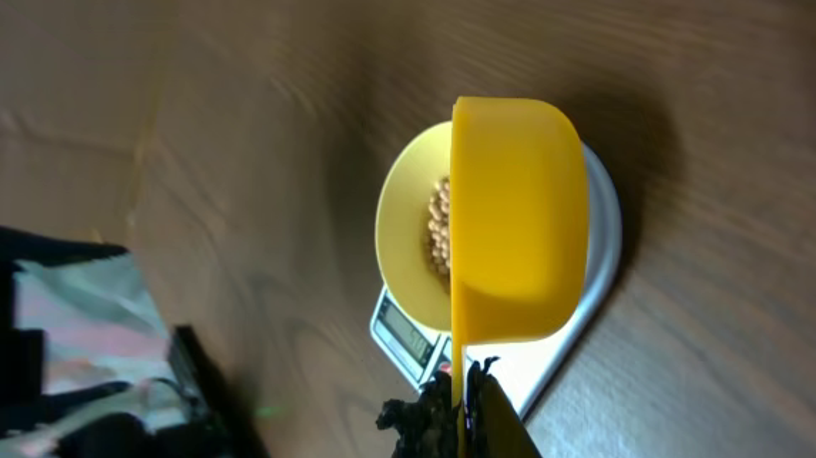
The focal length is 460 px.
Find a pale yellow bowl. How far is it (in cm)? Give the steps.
Position in the image: (419, 168)
Edge pixels: (413, 140), (413, 317)
Size in pixels = 317 − 140 = 177 px
Actual size ≈ 10.6 cm
Distance from the camera = focal length × actual size / size in pixels = 460 × 10.6 / 177 = 27.5 cm
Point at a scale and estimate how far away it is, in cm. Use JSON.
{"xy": [416, 346], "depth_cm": 36.0}
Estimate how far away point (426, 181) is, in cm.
29.9
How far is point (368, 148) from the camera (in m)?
0.432
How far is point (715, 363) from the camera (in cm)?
24.3
